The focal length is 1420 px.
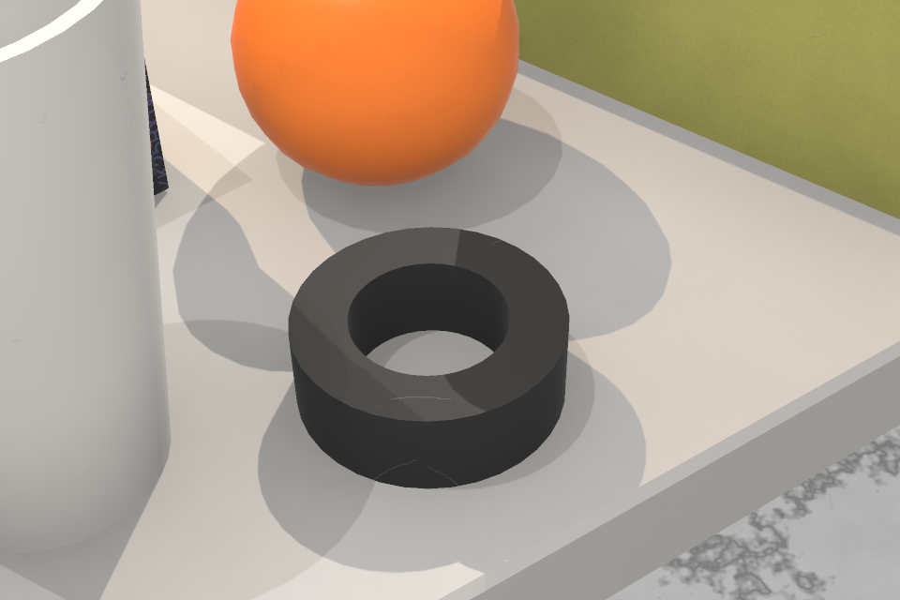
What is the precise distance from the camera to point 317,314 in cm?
28.0

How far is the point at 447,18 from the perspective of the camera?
30.2 centimetres

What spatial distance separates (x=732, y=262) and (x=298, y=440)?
4.19 inches

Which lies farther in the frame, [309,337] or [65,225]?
[309,337]

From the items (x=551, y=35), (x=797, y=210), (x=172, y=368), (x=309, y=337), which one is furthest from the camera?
(x=551, y=35)

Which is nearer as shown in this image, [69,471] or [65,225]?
[65,225]

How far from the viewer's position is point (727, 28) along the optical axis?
331 millimetres

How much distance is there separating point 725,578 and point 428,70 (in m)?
1.065

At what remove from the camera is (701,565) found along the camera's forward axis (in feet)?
4.270

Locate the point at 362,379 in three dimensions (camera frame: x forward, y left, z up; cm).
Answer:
(26.7, 1.6, -1.5)

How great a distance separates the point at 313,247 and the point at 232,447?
0.202 ft

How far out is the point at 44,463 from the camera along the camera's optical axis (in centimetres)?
24.4

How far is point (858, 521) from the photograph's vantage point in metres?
1.336

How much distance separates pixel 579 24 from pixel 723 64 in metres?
0.041

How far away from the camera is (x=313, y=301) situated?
28.3cm

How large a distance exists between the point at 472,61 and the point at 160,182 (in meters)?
0.083

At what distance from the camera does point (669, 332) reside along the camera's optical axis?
11.91 inches

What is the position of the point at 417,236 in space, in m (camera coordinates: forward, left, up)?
(0.297, 0.007, 0.013)

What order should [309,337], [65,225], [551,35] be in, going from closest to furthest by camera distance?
[65,225] < [309,337] < [551,35]

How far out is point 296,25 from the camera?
30.1 cm

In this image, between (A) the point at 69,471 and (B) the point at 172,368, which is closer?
(A) the point at 69,471

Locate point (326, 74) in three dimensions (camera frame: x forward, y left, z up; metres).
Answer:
(0.300, 0.026, 0.048)
